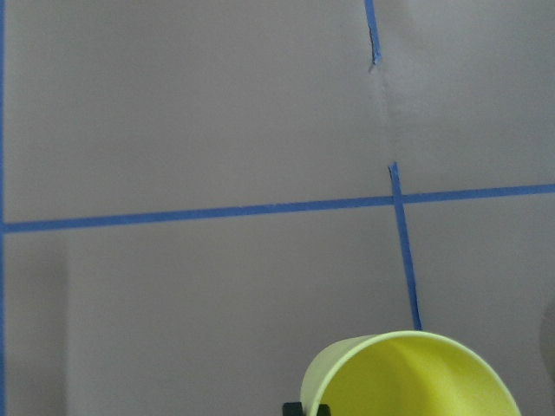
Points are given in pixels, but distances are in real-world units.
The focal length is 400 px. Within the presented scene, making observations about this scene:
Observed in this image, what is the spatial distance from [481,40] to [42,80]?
0.476 metres

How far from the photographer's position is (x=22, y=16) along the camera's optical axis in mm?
401

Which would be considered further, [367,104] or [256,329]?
[367,104]

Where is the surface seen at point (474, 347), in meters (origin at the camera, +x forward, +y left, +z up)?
(0.405, -0.198, -0.138)

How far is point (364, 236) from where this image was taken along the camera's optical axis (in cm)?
40.9

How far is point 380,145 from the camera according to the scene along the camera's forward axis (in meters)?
0.427

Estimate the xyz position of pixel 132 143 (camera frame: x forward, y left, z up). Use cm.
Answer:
(39.5, 14.3, 6.6)

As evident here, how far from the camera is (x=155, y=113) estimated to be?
0.403m

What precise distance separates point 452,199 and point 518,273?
0.103 metres

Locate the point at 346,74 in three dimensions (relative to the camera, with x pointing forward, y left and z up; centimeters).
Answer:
(43.5, -7.4, 14.6)

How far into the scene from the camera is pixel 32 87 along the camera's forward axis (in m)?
0.392

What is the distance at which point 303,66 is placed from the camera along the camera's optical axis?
43.0 centimetres

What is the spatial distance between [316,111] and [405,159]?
0.107 m

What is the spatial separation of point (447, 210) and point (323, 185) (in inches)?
5.34

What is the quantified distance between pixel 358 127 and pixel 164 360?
0.299 meters

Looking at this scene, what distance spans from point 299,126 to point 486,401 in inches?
11.79

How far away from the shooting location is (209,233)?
0.391 metres

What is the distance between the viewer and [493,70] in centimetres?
45.8

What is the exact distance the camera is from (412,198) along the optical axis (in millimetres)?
422

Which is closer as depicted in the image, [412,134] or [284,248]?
[284,248]

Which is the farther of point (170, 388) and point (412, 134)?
point (412, 134)
